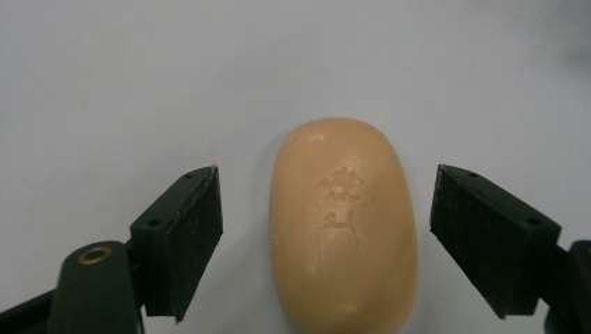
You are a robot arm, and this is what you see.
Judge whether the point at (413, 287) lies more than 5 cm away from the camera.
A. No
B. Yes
B.
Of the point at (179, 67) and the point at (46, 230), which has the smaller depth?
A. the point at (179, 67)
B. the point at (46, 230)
B.
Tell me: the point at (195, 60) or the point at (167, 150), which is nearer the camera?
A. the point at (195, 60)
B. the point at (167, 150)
B.
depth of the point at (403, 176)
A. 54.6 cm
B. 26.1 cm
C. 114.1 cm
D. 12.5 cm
D.
